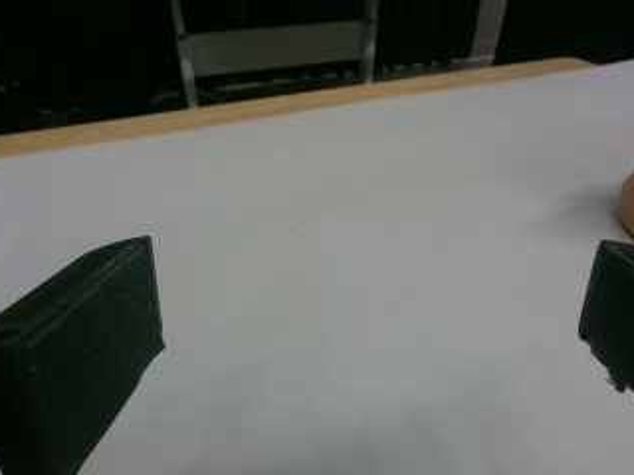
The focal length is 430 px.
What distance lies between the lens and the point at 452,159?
34.9 centimetres

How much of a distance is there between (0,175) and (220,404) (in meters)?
0.269

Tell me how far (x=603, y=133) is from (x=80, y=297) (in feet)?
1.499

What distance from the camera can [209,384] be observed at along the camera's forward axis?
0.186 meters

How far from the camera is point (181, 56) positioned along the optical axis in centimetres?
155.4

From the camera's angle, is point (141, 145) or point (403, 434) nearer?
point (403, 434)

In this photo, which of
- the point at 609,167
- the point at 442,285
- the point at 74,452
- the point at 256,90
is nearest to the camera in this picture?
the point at 74,452

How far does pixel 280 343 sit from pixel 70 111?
1.832 meters

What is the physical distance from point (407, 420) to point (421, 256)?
10.5 cm

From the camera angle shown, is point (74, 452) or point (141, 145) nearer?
point (74, 452)

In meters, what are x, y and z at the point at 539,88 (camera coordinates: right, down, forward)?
(0.259, -0.174, 0.489)

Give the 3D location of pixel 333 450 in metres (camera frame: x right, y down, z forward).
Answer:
(0.007, 0.082, 0.164)

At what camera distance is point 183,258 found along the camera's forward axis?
251 millimetres

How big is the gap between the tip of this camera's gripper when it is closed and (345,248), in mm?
146

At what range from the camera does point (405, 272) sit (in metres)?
0.243

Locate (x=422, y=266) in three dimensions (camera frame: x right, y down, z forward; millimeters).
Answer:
(61, 17, 247)

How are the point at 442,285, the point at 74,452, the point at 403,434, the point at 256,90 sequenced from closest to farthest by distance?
the point at 74,452
the point at 403,434
the point at 442,285
the point at 256,90

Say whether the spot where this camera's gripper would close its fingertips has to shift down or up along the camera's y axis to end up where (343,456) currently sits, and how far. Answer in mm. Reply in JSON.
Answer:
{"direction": "down", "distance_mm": 75}

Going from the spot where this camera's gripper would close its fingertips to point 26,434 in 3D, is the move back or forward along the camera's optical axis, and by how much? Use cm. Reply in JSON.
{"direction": "back", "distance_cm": 5.4}

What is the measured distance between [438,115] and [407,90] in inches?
5.14

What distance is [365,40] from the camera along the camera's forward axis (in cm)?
180.9

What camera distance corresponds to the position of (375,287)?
0.232 meters

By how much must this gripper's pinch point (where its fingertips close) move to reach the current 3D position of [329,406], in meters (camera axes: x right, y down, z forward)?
(-0.007, 0.063, 0.065)

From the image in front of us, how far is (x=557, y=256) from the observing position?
0.253 meters

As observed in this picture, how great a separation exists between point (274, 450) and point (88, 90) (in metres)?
1.762

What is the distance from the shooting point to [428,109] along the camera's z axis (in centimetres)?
43.1

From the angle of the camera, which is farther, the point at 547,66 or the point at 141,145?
the point at 547,66
